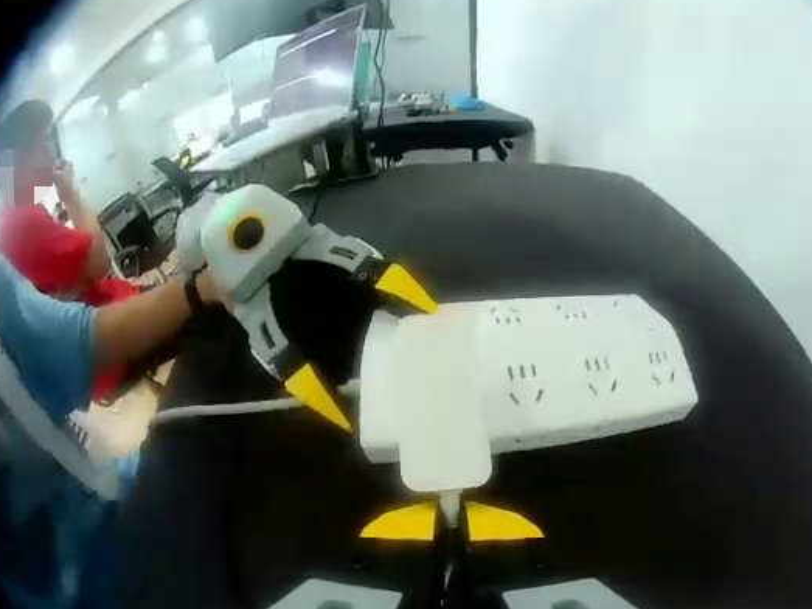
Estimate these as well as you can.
**Would you mind estimating how wide the plug block near (438, 406) is? Reply in plain English.**
About 3.2cm across.

**How far is the power strip near (582, 386) away from the plug block near (438, 406)? Reply in plain English.**
Just about 8.9cm.

**what depth is the power strip near (582, 386) at
Reply in plain English.**
It's about 16.7cm away.

